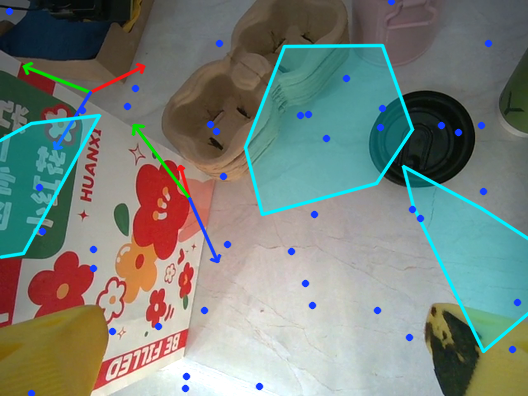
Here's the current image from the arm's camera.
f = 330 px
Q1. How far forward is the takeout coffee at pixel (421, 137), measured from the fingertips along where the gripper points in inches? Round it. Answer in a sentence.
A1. The forward offset of the takeout coffee at pixel (421, 137) from the gripper's fingertips along the gripper's pointing direction is 10 in.

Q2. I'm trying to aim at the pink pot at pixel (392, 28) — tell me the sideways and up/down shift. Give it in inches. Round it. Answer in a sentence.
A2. To center the pink pot at pixel (392, 28) on the tool axis, the gripper moves 5 in to the right and 3 in up.

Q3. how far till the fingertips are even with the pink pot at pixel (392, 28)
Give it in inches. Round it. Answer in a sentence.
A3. The remaining forward travel before the fingers are even with the pink pot at pixel (392, 28) is 11 in.

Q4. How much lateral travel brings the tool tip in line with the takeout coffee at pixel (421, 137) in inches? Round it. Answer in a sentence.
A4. With respect to the gripper tips, the lateral displacement of the takeout coffee at pixel (421, 137) is 6 in to the right.

